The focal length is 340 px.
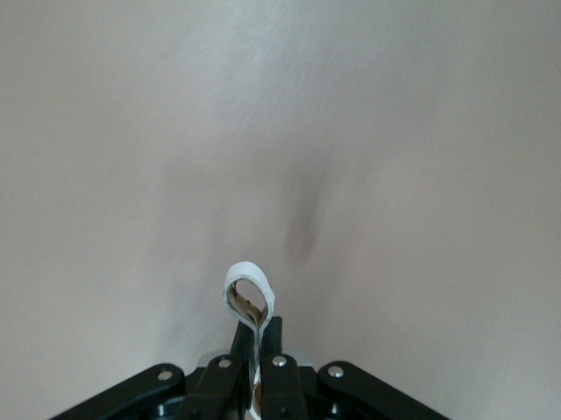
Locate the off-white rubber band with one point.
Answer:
(248, 295)

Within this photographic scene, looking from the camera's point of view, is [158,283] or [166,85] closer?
[166,85]

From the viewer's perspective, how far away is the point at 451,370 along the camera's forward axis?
257mm

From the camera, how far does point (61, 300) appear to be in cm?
22.7

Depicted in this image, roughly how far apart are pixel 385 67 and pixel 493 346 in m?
0.22

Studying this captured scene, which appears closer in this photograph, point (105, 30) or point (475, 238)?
point (105, 30)

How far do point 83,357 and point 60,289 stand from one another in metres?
0.05

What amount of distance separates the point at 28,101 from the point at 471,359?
0.35 m

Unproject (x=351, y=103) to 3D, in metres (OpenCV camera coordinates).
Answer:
(0.042, -0.067, 0.210)

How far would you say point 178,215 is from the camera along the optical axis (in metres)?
0.22

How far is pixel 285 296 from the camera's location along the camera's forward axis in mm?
236

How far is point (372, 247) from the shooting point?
23.2 centimetres

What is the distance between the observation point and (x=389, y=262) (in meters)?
0.23

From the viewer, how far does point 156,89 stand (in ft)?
0.67

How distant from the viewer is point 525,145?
0.727 ft

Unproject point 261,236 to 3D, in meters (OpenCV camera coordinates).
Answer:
(-0.014, 0.017, 0.226)

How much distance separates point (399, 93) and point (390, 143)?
31mm

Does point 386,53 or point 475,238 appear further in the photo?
point 475,238
